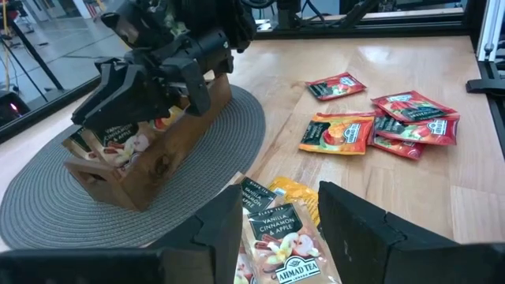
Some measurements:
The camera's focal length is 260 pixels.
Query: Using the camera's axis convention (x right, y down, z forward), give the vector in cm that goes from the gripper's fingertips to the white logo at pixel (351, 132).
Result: (10.1, -3.3, 18.3)
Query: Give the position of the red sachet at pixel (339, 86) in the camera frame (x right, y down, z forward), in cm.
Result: (13.2, -9.1, 39.7)
